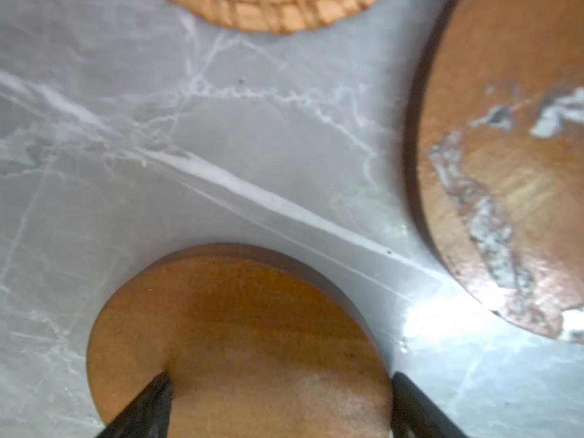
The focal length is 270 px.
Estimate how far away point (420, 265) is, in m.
0.083
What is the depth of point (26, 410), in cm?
12.7
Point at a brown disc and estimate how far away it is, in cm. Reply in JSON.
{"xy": [272, 364], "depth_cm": 8.9}
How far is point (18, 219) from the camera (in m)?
0.097
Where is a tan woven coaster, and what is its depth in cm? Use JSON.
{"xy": [280, 16], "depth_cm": 6.6}
